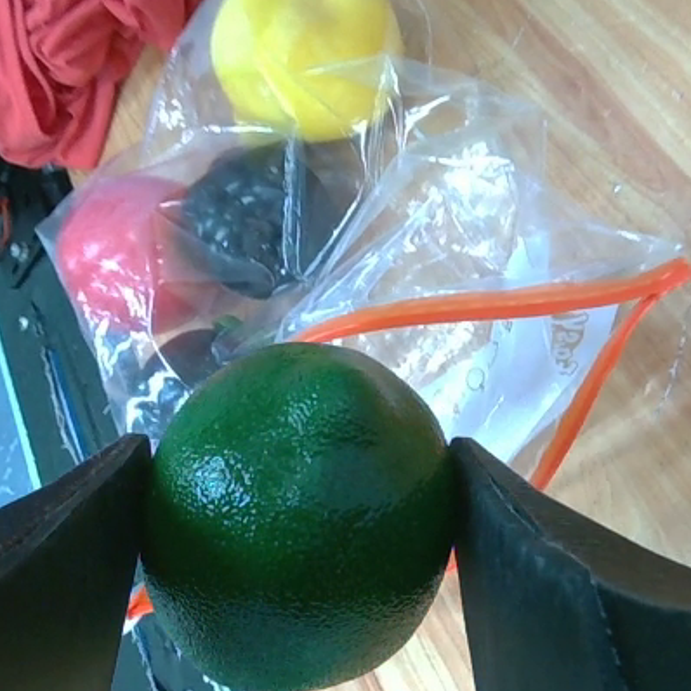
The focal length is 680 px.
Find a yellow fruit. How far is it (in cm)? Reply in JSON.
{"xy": [301, 23], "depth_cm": 24.8}
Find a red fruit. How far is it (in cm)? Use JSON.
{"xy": [122, 273], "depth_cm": 29.5}
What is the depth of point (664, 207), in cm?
22.0
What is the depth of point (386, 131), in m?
0.29
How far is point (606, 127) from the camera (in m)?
0.23
